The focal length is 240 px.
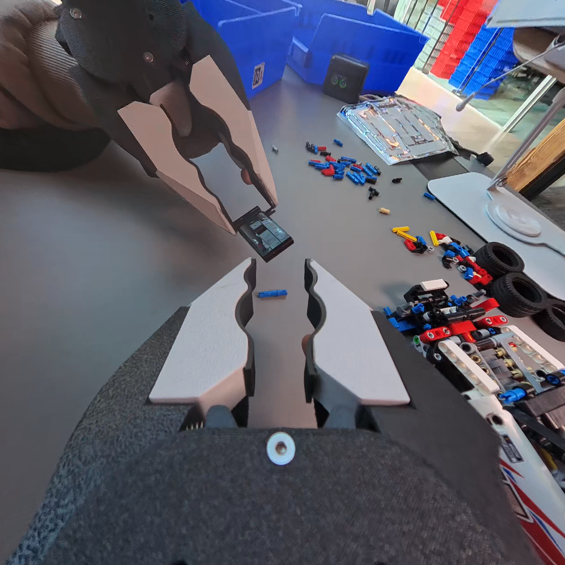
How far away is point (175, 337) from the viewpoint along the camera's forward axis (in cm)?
8.1

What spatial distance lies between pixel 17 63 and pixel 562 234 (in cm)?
64.6

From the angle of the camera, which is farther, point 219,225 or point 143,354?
point 219,225

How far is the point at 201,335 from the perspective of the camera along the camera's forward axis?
3.20 inches

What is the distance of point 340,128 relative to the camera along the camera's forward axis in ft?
1.36

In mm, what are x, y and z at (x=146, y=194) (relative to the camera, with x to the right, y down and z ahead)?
(-136, -88, 238)

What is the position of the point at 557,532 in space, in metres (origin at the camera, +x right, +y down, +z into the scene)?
(0.128, 0.116, 0.110)

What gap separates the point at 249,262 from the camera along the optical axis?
0.410 ft

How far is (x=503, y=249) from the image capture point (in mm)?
271

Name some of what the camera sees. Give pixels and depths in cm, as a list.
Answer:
- shiny sticker sheet (394, 128): 41.5 cm

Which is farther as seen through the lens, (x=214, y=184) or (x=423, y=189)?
(x=423, y=189)

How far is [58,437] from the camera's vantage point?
0.416 ft

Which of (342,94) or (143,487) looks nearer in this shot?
(143,487)

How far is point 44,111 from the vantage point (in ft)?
0.71

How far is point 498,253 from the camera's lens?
276mm

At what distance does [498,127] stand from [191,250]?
4.43 m

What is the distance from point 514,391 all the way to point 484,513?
13.7cm

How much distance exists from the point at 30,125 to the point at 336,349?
0.36m
